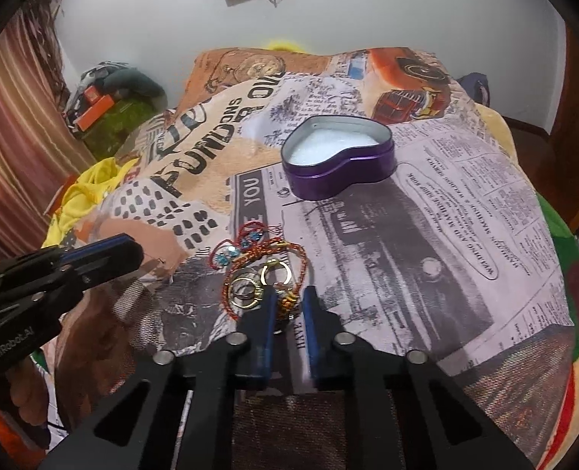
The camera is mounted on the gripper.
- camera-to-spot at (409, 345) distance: 96 mm
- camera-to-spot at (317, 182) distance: 178 mm
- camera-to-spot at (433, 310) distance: 103 mm
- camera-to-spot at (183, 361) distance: 64 mm
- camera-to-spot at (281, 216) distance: 187 mm
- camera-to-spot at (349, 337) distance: 78 mm
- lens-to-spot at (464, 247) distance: 122 mm
